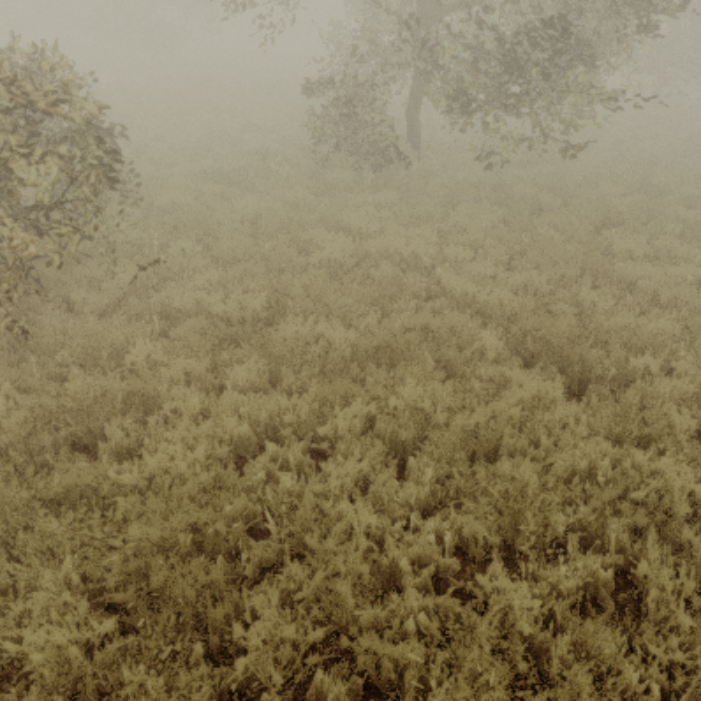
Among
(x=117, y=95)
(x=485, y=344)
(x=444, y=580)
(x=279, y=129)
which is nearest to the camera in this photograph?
(x=444, y=580)

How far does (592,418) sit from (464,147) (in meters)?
14.7

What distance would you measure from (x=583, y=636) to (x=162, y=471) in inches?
130

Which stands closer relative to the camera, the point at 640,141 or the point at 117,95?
the point at 640,141

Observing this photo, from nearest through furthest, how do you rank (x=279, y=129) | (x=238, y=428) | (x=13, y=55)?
(x=238, y=428) → (x=13, y=55) → (x=279, y=129)

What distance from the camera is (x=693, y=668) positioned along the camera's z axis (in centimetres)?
332

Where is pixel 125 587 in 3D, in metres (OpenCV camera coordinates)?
(-1.48, 1.60, 4.16)

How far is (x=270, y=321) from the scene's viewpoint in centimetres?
754

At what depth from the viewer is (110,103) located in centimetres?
2261

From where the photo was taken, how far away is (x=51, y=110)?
659 centimetres

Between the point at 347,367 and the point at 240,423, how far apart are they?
4.06ft

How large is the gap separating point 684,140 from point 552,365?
19205 mm

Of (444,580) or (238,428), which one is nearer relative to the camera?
(444,580)

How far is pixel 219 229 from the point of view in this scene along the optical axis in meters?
9.62

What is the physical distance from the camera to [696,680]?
313 cm

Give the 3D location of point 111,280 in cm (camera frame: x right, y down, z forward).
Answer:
(-300, -91, 778)

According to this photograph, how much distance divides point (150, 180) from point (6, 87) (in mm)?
6472

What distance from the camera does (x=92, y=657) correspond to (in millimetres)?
3910

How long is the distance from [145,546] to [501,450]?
2.99 meters

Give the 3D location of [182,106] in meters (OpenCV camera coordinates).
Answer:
(-6.26, -9.39, 22.51)

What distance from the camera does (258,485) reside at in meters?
5.01

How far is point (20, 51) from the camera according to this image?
9.44 meters

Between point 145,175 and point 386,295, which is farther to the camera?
point 145,175
